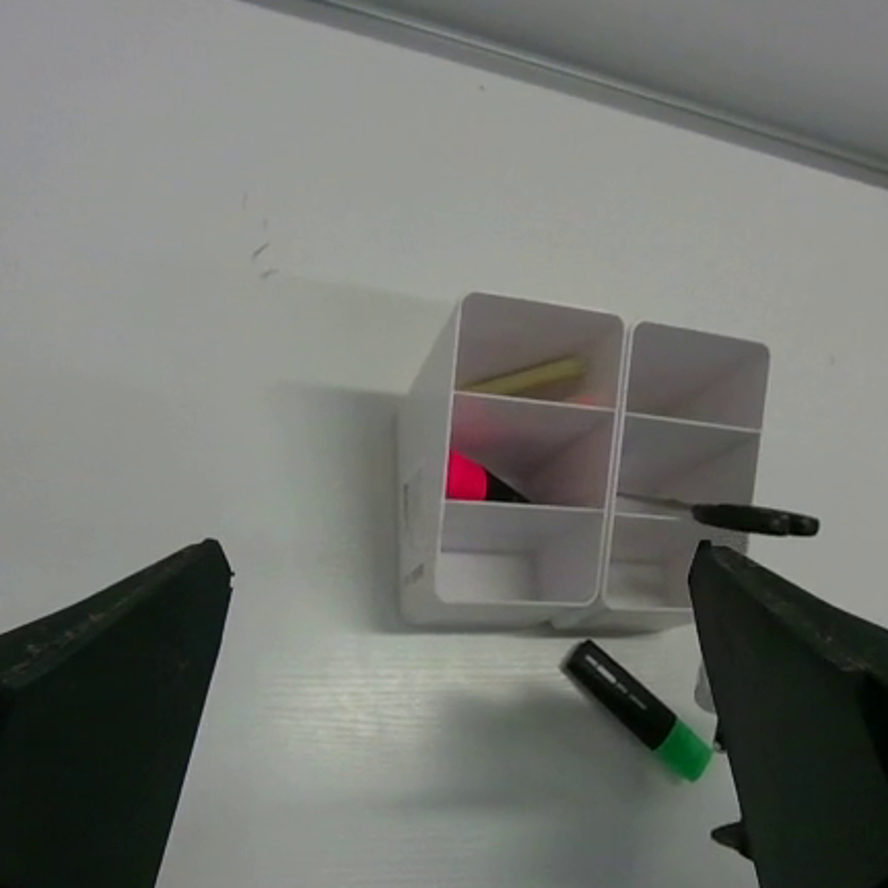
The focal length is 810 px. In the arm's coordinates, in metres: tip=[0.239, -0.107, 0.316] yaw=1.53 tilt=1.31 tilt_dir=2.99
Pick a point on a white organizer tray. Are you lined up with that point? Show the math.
White organizer tray: pixel (421, 532)
Spot straight below the gripper: (252, 728)
Error right in the picture ≈ 0.070 m
Error up in the picture ≈ 0.096 m
Picture right, in the arm's axes = (cos(yaw), sin(yaw)) = (cos(1.53), sin(1.53)) = (0.041, 0.999)
Picture up, in the arm's axes = (-sin(yaw), cos(yaw)) = (-0.999, 0.041)
Move = error right × picture right + error up × picture up = 0.070 × (0.041, 0.999) + 0.096 × (-0.999, 0.041) = (-0.093, 0.074) m
Goal = tip + move = (0.239, -0.107) + (-0.093, 0.074) = (0.146, -0.033) m
Distance to move = √((-0.093)² + 0.074²) = 0.119 m
Lined up (within 0.02 m)? 0.119 ≥ 0.02, so no
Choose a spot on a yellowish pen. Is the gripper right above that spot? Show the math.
Yellowish pen: pixel (524, 376)
Spot straight below the gripper: (252, 728)
Error right in the picture ≈ 0.123 m
Error up in the picture ≈ 0.191 m
Picture right, in the arm's axes = (cos(yaw), sin(yaw)) = (cos(1.53), sin(1.53)) = (0.041, 0.999)
Picture up, in the arm's axes = (-sin(yaw), cos(yaw)) = (-0.999, 0.041)
Move = error right × picture right + error up × picture up = 0.123 × (0.041, 0.999) + 0.191 × (-0.999, 0.041) = (-0.186, 0.131) m
Goal = tip + move = (0.239, -0.107) + (-0.186, 0.131) = (0.053, 0.024) m
Distance to move = √((-0.186)² + 0.131²) = 0.228 m
Lined up (within 0.02 m)? 0.228 ≥ 0.02, so no
